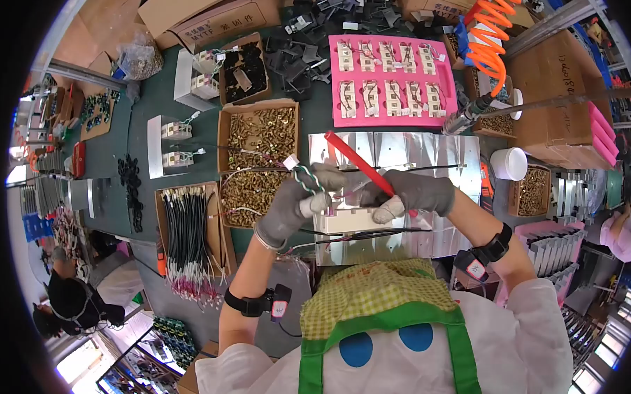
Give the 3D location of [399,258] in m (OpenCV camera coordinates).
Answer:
(0.208, 0.158, 0.497)

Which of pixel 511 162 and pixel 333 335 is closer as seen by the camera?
pixel 333 335

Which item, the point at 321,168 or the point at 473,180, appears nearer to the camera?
the point at 321,168

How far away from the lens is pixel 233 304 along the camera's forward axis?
302mm

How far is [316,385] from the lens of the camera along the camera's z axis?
0.144 meters

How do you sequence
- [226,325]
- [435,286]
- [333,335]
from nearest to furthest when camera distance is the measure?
[333,335], [435,286], [226,325]

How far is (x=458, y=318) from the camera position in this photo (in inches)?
6.45

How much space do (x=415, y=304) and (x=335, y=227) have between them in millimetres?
131

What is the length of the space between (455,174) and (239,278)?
1.756 feet

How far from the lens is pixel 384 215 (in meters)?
0.258

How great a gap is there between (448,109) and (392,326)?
1.591 feet

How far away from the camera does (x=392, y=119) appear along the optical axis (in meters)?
0.460

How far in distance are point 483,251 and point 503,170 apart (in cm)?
41.0

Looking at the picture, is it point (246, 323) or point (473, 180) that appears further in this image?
point (473, 180)

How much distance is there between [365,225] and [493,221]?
0.204 m

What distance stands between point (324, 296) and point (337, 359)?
0.140m

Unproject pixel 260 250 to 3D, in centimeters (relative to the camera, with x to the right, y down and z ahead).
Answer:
(-8.1, 7.8, 30.0)

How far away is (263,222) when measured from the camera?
0.963 feet

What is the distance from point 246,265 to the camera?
29.9cm

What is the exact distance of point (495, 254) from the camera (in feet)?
0.760

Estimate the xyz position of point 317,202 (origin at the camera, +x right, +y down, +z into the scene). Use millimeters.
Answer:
(2, 7, 252)

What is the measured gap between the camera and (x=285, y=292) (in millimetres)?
341

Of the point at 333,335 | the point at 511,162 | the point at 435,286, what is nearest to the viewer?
the point at 333,335
